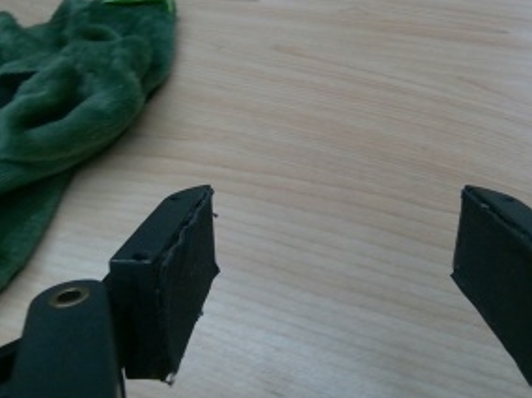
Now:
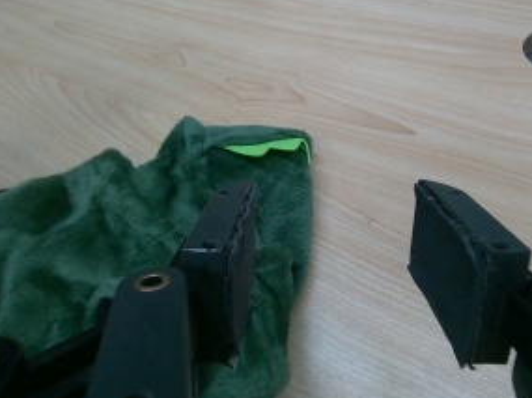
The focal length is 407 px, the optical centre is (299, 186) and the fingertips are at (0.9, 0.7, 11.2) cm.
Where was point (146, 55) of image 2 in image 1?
out of view
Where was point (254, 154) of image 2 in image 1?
[126, 0]
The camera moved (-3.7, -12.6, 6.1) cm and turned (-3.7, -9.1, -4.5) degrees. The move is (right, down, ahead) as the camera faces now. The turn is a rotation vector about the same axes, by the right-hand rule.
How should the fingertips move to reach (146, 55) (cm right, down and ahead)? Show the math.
In image 1: out of view, so can't triangulate
Estimated depth ≈ 30.7 cm
Right of the camera = (x − centre x) × depth / focal length = (146 − 299) × 30.7 / 407 = -11.5 cm
Down from the camera = (y − centre y) × depth / focal length = (55 − 186) × 30.7 / 407 = -9.9 cm
From the fingertips = (right, down, depth) − fingertips = (-11.5, -9.9, 30.7) − (0.9, 0.7, 11.2) = (-12.4, -10.6, 19.5) cm
Would closing now pinch that exact spot? no
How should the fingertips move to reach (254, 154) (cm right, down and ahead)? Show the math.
In image 1: (126, 0)
Lens distortion: small
Corrected for the turn = (126, 0) rotated by (3.7, 9.1, 4.5) degrees = (209, -33)
Shift in y = -33 − 154 = -187 px
Pixels from centre = -33 − 186 = -219 px
Depth = (focal length × move down − pixels from centre × move ahead) / shift = (407 × (-12.6) − (-219) × 6.1) / (-187) = (-5128.2 − (-1335.9)) / (-187) = -3792.3 / (-187) = 20.3 cm
Right of the camera = (x − centre x) × depth / focal length = (254 − 299) × 20.3 / 407 = -2.2 cm
Down from the camera = (y − centre y) × depth / focal length = (154 − 186) × 20.3 / 407 = -1.6 cm
From the fingertips = (right, down, depth) − fingertips = (-2.2, -1.6, 20.3) − (0.9, 0.7, 11.2) = (-3.1, -2.3, 9.1) cm
Would closing now pinch that exact spot? no
